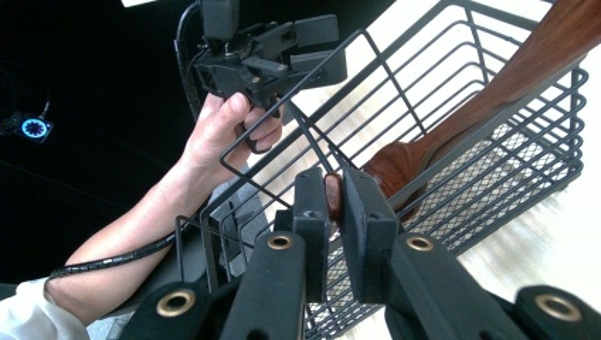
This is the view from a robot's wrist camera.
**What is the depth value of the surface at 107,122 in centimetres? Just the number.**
100.3

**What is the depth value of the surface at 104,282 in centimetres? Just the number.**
34.0

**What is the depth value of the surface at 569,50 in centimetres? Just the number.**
9.4

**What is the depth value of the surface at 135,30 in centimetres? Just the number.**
82.3

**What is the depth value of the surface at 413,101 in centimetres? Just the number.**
30.7

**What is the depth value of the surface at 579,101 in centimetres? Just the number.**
14.2

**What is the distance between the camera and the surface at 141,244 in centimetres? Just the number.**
33.4

